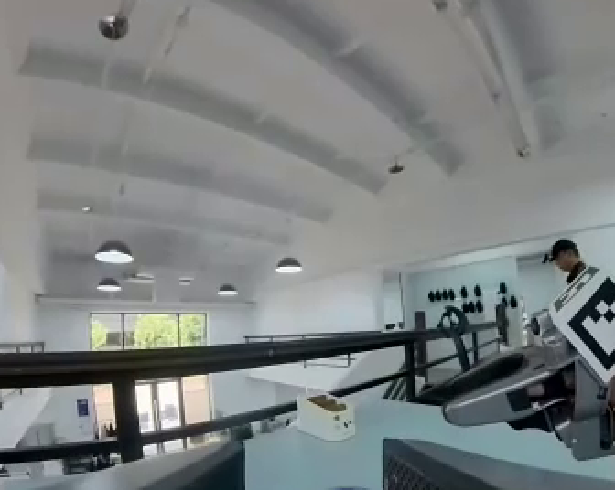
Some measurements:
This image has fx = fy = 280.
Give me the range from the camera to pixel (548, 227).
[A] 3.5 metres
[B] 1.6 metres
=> A
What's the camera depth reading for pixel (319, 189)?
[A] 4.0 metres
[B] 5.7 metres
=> B
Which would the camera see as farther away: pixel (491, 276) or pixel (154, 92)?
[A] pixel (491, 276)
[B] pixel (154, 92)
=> A
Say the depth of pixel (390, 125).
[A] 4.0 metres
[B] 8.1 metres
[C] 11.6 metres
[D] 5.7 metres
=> A
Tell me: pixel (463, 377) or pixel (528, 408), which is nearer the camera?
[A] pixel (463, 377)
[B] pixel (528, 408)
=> B
